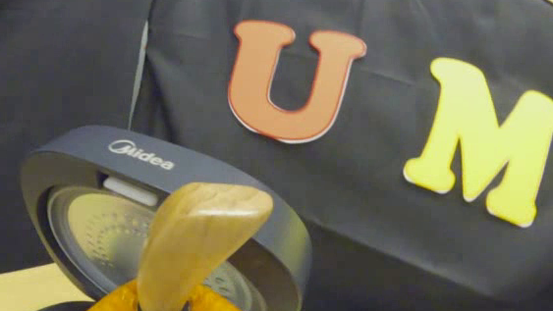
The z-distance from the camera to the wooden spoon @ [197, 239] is 3.6 in.
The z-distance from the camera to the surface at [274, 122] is 28.5 in.
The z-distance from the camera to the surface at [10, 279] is 15.6 in.
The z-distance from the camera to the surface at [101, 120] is 30.6 in.
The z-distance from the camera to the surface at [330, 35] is 26.7 in.
